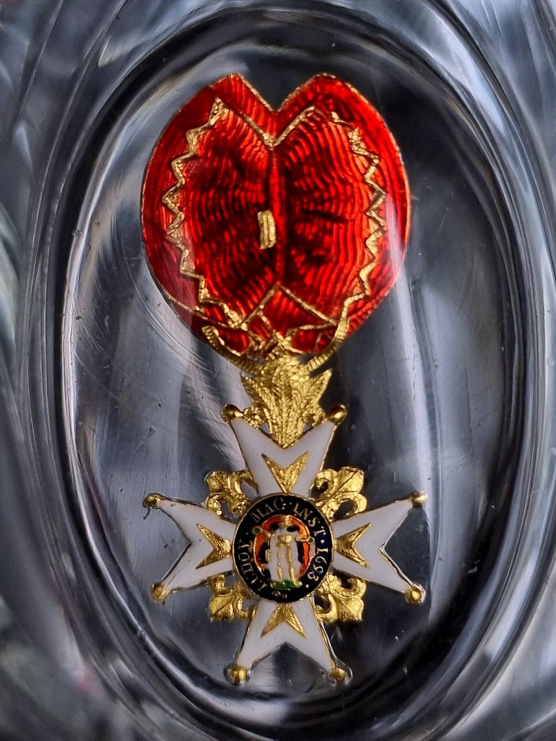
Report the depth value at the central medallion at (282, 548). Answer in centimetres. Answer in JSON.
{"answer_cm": 10}

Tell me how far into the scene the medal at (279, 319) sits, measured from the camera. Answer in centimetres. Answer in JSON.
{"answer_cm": 10}

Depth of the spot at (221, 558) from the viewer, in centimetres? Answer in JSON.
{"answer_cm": 11}

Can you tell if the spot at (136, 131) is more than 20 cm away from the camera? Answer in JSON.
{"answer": false}

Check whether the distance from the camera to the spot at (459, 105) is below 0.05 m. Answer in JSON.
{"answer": false}

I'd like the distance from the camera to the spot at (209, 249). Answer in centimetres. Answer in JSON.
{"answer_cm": 10}

